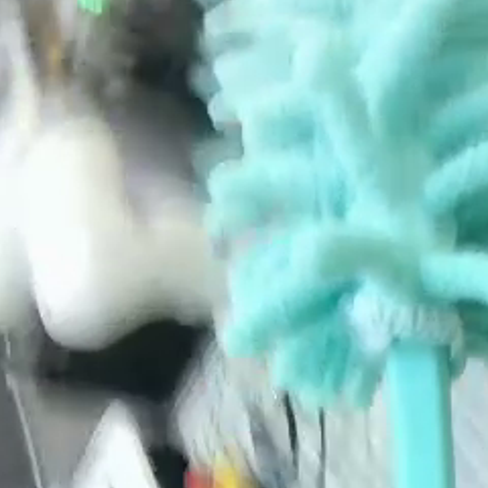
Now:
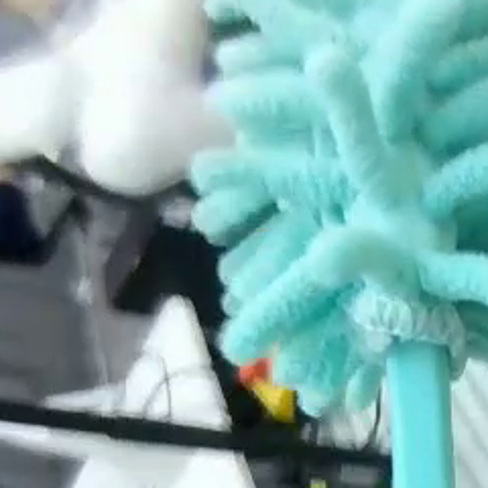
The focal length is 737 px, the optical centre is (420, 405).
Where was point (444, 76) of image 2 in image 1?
moved
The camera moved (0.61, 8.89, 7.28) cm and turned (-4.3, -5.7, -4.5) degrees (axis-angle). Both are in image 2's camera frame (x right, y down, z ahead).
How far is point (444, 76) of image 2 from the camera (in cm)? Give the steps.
In image 1: it moved, so can't triangulate
Depth ≈ 11.2 cm
